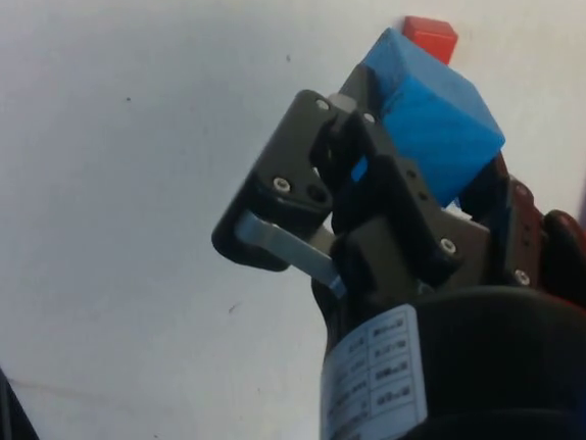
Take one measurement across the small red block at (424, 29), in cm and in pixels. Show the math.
Actual span: about 3.9 cm
Edge pixels: (406, 17), (453, 48)
Span in the image = sqrt((453 - 406)^2 + (48 - 17)^2) = 56 px
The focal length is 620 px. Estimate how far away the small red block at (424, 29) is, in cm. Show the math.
Distance from the camera = focal length * actual span / span in the image = 620 * 3.9 / 56 = 43.2 cm
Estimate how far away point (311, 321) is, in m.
0.592
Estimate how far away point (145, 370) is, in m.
0.612
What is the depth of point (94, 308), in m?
0.556
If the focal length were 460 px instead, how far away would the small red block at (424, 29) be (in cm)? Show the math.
Distance from the camera = focal length * actual span / span in the image = 460 * 3.9 / 56 = 32.0 cm
